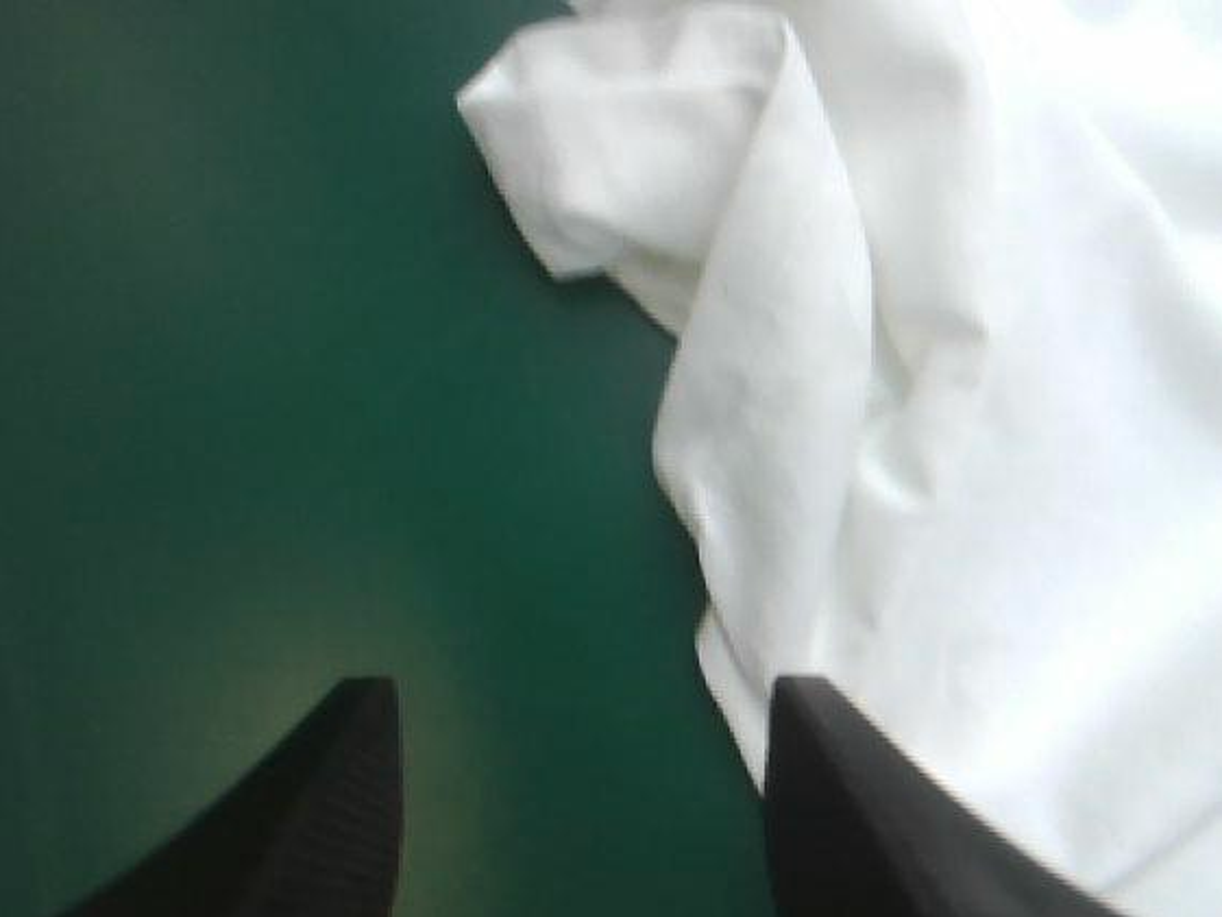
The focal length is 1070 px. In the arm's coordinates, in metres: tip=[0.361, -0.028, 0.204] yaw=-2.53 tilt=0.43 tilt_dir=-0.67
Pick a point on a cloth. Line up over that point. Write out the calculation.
Cloth: at (959, 245)
Where the gripper would land: (658, 635)
Offset right in the picture: about 0.061 m
Offset up in the picture: about 0.076 m
Picture right, in the arm's axes = (cos(yaw), sin(yaw)) = (cos(-2.53), sin(-2.53)) = (-0.819, -0.574)
Picture up, in the arm's axes = (-sin(yaw), cos(yaw)) = (0.574, -0.819)
Move = offset right * picture right + offset up * picture up = 0.061 * (-0.819, -0.574) + 0.076 * (0.574, -0.819) = (-0.006, -0.097) m
Goal = tip + move = (0.361, -0.028) + (-0.006, -0.097) = (0.355, -0.125) m
Distance to move = sqrt((-0.006)^2 + (-0.097)^2) = 0.097 m
Lined up before the move (within 0.02 m)? 0.097 >= 0.02, so no
